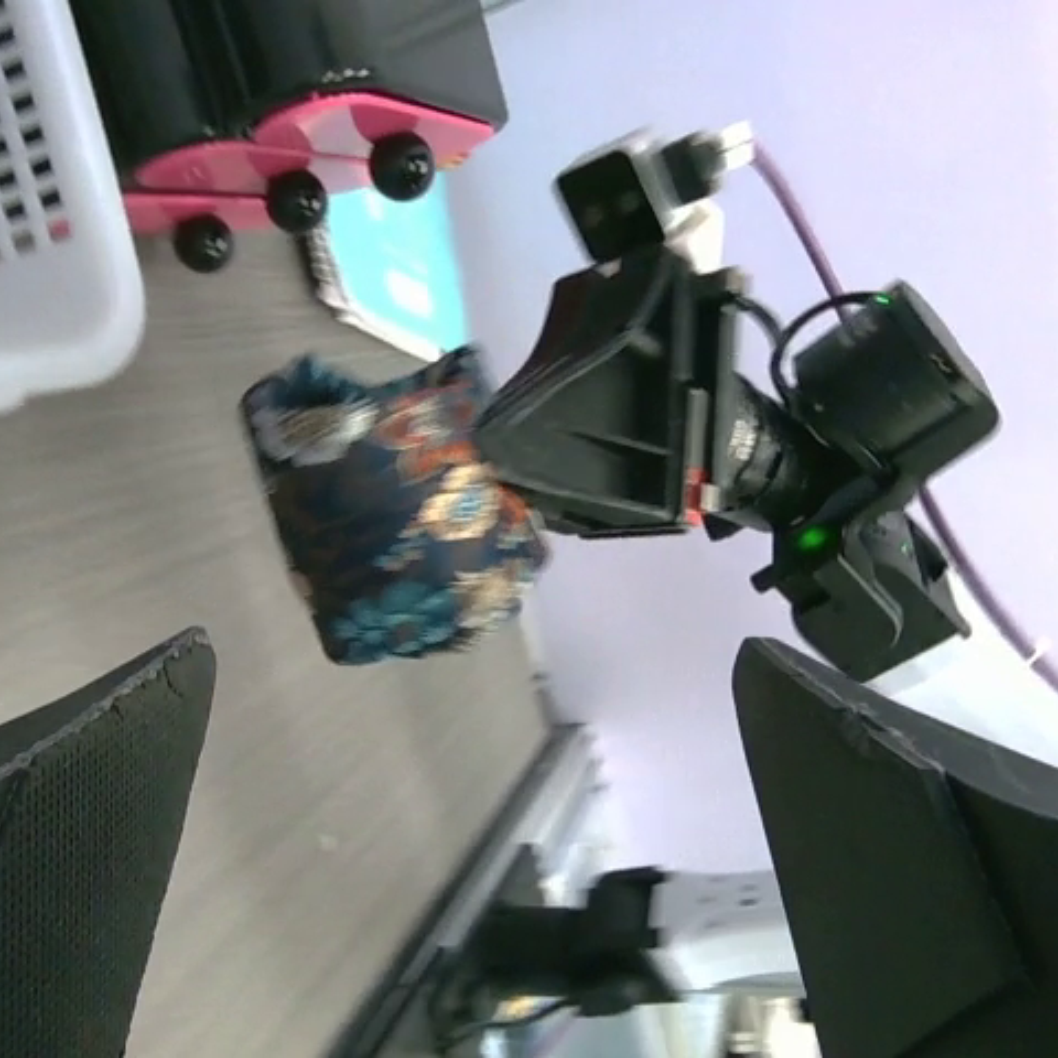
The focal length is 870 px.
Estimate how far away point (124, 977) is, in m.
0.109
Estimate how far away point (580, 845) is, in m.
0.864
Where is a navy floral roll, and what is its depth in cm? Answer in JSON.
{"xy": [413, 552], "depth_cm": 21.3}
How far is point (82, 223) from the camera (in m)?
0.280
